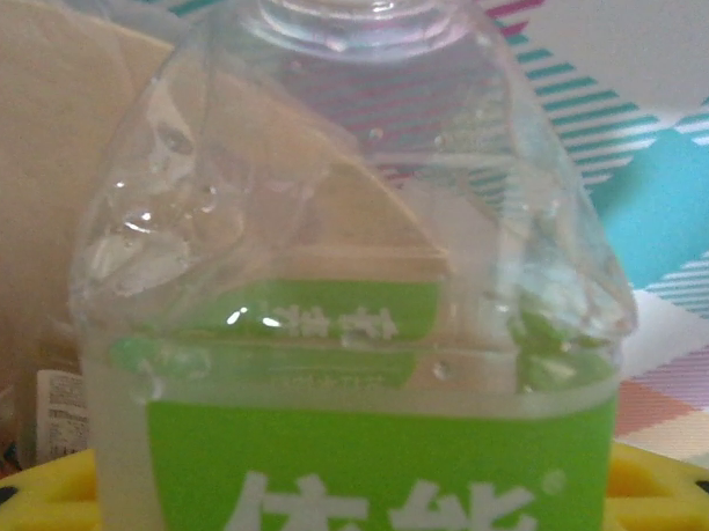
If I'm looking through this camera, how far away is point (x=12, y=95)?
=> Roughly 14.1cm
Camera-to-point (x=679, y=66) range?
=> Roughly 19.0cm
how far away is point (x=569, y=66) from the camera in this shot
=> Roughly 19.6cm
